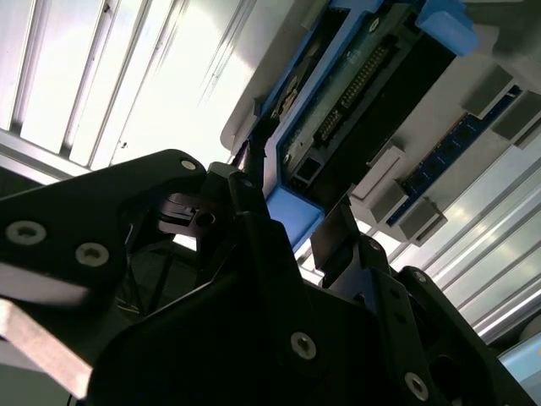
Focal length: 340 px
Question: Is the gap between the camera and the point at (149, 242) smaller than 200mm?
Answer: yes

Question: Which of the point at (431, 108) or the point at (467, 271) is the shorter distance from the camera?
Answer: The point at (431, 108), I think.

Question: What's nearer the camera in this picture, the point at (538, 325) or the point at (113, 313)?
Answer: Should be the point at (113, 313).

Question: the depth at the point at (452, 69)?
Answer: About 245mm.

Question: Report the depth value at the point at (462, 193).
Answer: Looks like 308mm.

